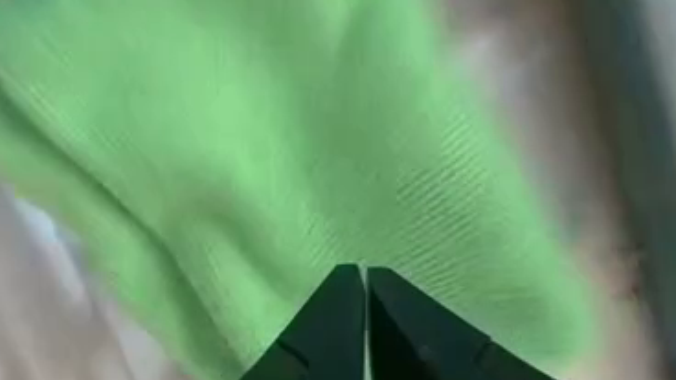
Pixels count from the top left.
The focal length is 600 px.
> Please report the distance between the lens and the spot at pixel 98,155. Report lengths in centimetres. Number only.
15.0
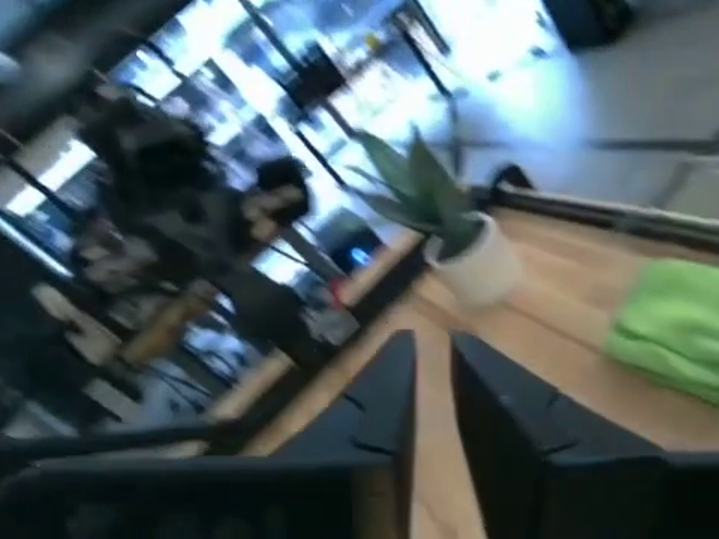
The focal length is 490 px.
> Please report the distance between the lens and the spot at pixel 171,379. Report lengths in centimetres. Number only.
178.1
